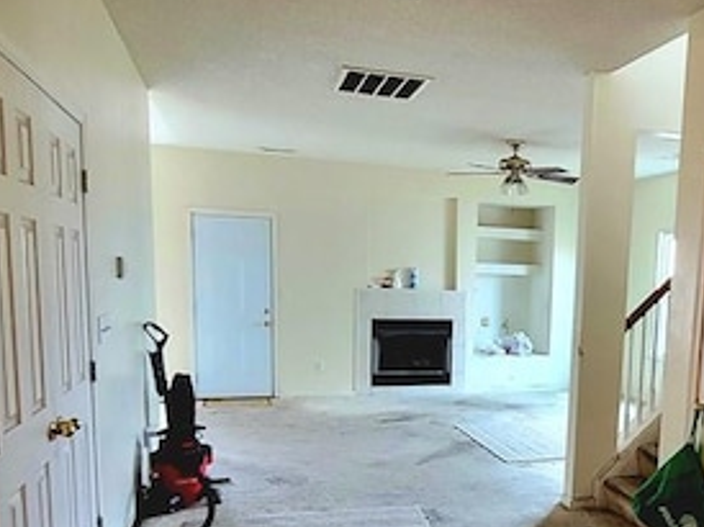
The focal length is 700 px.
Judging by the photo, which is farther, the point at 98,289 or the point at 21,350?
the point at 98,289

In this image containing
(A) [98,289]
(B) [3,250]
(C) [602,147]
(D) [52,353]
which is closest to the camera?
(B) [3,250]

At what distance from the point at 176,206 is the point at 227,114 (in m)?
2.02

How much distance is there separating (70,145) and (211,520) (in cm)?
210

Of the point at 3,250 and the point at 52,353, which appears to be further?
the point at 52,353

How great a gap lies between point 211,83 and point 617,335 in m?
3.05

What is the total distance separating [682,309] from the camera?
9.78ft

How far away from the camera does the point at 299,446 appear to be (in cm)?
567

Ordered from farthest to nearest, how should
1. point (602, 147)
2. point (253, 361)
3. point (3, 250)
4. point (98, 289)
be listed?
1. point (253, 361)
2. point (602, 147)
3. point (98, 289)
4. point (3, 250)

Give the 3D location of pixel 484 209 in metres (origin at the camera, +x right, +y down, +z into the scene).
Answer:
(1.72, -0.63, 8.76)

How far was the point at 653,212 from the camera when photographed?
7.73 m

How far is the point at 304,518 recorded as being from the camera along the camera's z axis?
13.0ft

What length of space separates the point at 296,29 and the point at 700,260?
7.36ft

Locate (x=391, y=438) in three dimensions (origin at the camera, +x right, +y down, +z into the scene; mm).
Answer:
(374, 1513, 5865)

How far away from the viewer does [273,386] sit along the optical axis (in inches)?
307

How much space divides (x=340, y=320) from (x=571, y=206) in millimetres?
3179

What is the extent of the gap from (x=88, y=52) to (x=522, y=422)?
4.67m

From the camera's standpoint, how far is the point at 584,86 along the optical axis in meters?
4.23

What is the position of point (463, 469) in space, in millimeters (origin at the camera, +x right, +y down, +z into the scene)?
(835, 1514, 4891)

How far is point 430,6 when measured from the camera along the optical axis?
327cm

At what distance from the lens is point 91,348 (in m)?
3.04

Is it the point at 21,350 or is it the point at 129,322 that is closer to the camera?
the point at 21,350

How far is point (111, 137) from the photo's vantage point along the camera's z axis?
3.80 m
